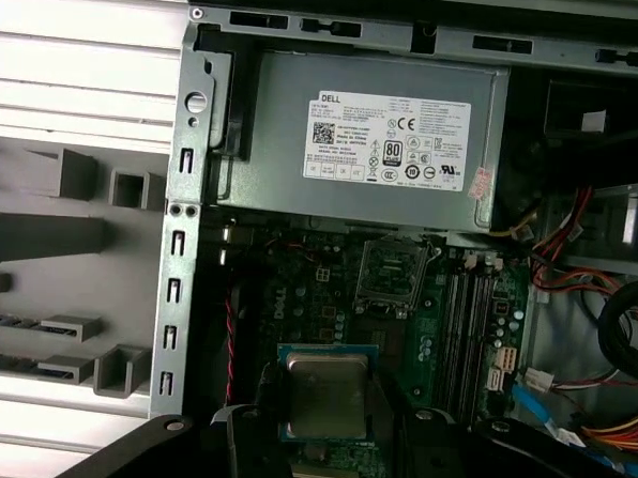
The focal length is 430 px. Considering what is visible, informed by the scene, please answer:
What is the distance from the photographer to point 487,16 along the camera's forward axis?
194 mm

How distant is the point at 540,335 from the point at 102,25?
46.4cm

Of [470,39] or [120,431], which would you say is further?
[120,431]

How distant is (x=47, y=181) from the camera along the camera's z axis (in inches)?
14.16

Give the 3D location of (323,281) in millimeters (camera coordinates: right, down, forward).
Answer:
(4, 35, 349)

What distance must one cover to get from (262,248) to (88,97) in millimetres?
204

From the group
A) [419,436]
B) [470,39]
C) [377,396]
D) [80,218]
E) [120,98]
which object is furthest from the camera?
[120,98]

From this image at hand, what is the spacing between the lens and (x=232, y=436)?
9.9 centimetres

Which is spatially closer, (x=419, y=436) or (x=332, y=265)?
(x=419, y=436)

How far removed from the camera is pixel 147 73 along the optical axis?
0.36 meters

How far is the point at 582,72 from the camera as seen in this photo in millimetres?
200

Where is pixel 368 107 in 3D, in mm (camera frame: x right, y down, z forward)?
(24, -63, 207)

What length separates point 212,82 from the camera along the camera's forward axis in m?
0.19

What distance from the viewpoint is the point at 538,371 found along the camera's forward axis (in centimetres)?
34.8

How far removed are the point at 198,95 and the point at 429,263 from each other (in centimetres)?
23.0

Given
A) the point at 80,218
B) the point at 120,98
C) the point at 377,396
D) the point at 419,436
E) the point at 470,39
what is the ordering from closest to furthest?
the point at 419,436 → the point at 377,396 → the point at 470,39 → the point at 80,218 → the point at 120,98

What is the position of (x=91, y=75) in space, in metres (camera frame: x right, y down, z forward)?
(-0.197, -0.142, 0.364)

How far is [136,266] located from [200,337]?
0.611 ft

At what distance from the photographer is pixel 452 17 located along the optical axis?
194mm

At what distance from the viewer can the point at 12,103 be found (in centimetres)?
36.7

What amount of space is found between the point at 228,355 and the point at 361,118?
133 millimetres

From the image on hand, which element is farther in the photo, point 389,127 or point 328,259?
point 328,259

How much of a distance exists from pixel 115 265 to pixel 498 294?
0.33 m
